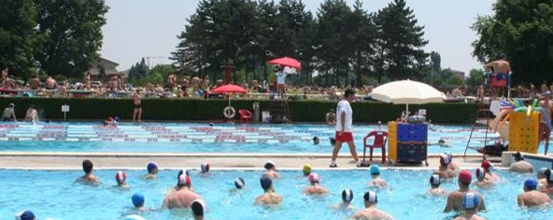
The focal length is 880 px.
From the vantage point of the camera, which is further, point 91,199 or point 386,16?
point 386,16

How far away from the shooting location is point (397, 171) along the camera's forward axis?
16.7 m

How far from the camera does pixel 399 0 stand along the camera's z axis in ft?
229

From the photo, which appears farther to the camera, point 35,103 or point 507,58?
point 507,58

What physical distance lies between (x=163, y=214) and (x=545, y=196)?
5655 mm

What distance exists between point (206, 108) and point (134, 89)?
5785 mm

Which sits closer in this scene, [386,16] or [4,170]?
[4,170]

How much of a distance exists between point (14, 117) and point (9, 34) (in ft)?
83.2

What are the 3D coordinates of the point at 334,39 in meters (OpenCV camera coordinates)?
(4.80, -5.79, 72.16)

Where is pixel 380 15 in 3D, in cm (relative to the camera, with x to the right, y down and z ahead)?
(837, -761, 7060)

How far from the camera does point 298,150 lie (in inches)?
931

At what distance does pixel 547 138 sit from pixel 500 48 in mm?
38220

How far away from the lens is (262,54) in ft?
233

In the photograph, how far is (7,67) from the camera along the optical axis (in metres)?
57.3

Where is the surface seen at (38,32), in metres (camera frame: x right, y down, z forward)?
(-17.97, -5.89, 66.79)

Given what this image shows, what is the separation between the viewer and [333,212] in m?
12.8

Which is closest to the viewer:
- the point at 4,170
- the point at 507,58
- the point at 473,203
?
the point at 473,203

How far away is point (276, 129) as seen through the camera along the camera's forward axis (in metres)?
31.6

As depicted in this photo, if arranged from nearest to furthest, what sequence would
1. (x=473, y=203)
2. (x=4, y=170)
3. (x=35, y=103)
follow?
(x=473, y=203) < (x=4, y=170) < (x=35, y=103)

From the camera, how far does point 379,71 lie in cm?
7134

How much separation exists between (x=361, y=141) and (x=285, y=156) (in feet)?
31.3

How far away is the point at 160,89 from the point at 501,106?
22.3 m

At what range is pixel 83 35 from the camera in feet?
225
